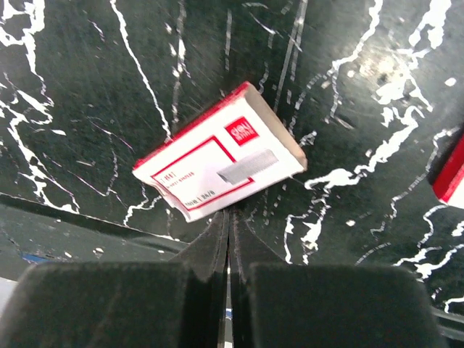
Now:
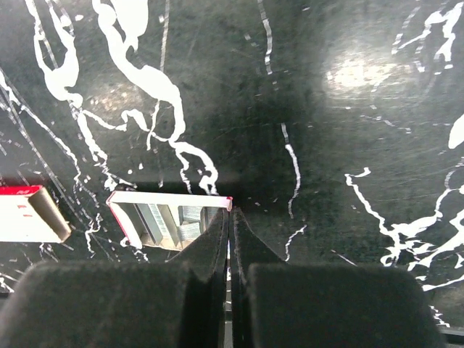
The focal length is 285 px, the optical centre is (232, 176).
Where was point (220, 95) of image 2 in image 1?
out of view
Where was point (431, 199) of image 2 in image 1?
out of view
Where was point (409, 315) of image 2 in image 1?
on the gripper
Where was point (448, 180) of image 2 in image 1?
out of view
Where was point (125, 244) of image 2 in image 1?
[310, 186]
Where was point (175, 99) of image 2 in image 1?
out of view
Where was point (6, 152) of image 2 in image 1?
out of view
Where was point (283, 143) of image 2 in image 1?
out of view
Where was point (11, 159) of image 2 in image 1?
out of view
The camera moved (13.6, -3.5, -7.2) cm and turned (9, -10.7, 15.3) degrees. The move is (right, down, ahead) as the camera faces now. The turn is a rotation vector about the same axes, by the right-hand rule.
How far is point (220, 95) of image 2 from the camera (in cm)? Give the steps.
Same point in image 1: out of view, so can't triangulate
Depth ≈ 12.2 cm
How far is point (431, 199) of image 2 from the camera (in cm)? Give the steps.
Same point in image 1: out of view, so can't triangulate
Depth ≈ 13.3 cm
